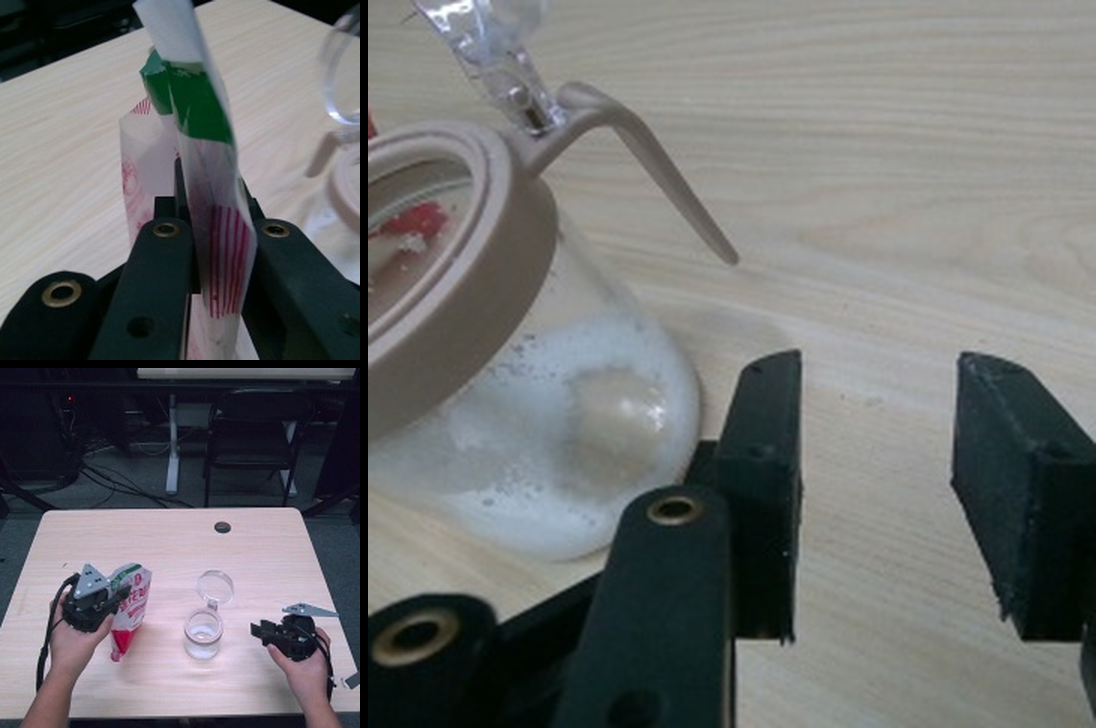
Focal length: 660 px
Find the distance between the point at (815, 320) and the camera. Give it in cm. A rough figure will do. 21 cm from the camera.
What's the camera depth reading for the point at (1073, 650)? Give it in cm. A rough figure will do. About 13 cm.
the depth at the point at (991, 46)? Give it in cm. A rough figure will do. Roughly 24 cm from the viewpoint.
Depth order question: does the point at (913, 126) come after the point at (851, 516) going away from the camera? yes
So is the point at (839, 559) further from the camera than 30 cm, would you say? no
